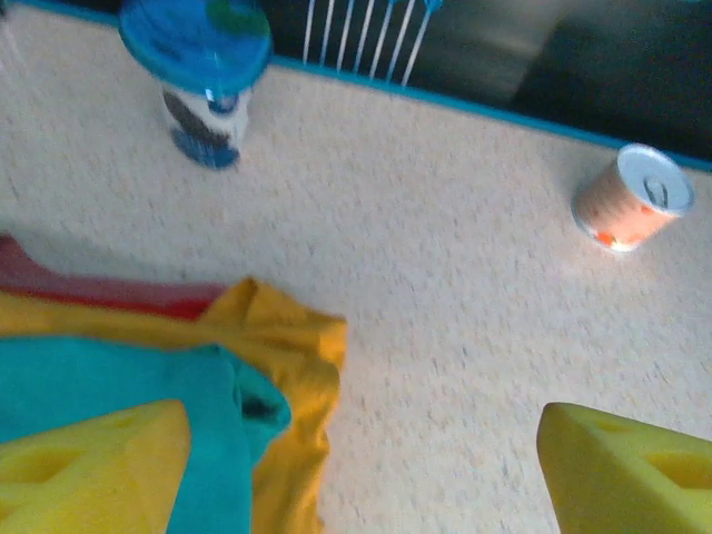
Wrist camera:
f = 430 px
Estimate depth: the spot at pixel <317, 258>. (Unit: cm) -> 33 cm or so.
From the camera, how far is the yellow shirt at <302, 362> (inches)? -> The yellow shirt at <302, 362> sits about 9 in away.
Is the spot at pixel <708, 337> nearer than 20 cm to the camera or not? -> no
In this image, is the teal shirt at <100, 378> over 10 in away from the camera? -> no
